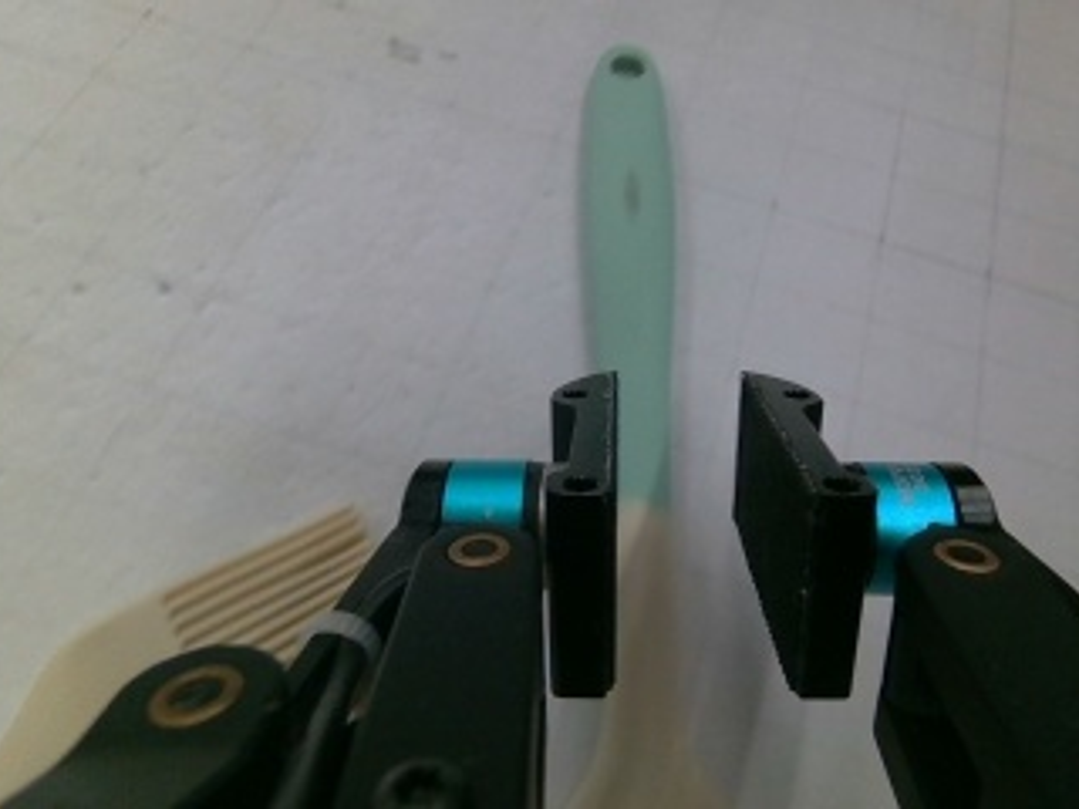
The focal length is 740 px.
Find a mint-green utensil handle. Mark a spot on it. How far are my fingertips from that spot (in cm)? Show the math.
Where the fingertips would meet: pixel (673, 451), depth ≈ 11.4 cm
Mint-green utensil handle: pixel (628, 180), depth ≈ 15.3 cm
Ahead = object depth − fingertip depth = 15.3 − 11.4 = 3.9 cm
Right of the fingertips ≈ -0.6 cm
Down from the fingertips ≈ -5.4 cm
Total distance = √(ahead² + right² + down²) = √(3.9² + (-0.6)² + (-5.4)²) = 6.7 cm
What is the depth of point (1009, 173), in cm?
16.7
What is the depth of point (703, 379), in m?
0.14
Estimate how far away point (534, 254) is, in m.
0.14
